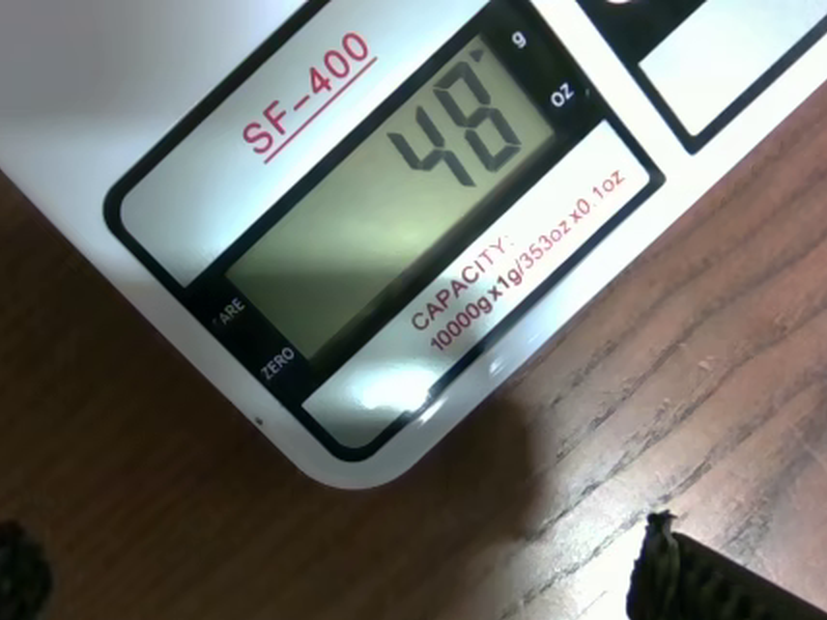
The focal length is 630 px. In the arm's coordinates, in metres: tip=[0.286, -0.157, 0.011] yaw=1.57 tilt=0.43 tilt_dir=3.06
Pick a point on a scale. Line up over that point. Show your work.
Scale: at (360, 180)
Going straight down, the gripper lands at: (335, 525)
Error right in the picture ~ 0.003 m
Error up in the picture ~ 0.059 m
Picture right, in the arm's axes = (cos(yaw), sin(yaw)) = (cos(1.57), sin(1.57)) = (0.001, 1.000)
Picture up, in the arm's axes = (-sin(yaw), cos(yaw)) = (-1.000, 0.001)
Move = error right * picture right + error up * picture up = 0.003 * (0.001, 1.000) + 0.059 * (-1.000, 0.001) = (-0.059, 0.003) m
Goal = tip + move = (0.286, -0.157) + (-0.059, 0.003) = (0.227, -0.154) m
Length of the move = sqrt((-0.059)**2 + 0.003**2) = 0.059 m
Lined up to begin with (within 0.02 m)? 0.059 >= 0.02, so no
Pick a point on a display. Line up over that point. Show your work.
Display: at (385, 211)
Going straight down, the gripper lands at: (335, 525)
Error right in the picture ~ 0.007 m
Error up in the picture ~ 0.054 m
Picture right, in the arm's axes = (cos(yaw), sin(yaw)) = (cos(1.57), sin(1.57)) = (0.001, 1.000)
Picture up, in the arm's axes = (-sin(yaw), cos(yaw)) = (-1.000, 0.001)
Move = error right * picture right + error up * picture up = 0.007 * (0.001, 1.000) + 0.054 * (-1.000, 0.001) = (-0.054, 0.007) m
Goal = tip + move = (0.286, -0.157) + (-0.054, 0.007) = (0.232, -0.150) m
Length of the move = sqrt((-0.054)**2 + 0.007**2) = 0.054 m
Lined up to begin with (within 0.02 m)? 0.054 >= 0.02, so no
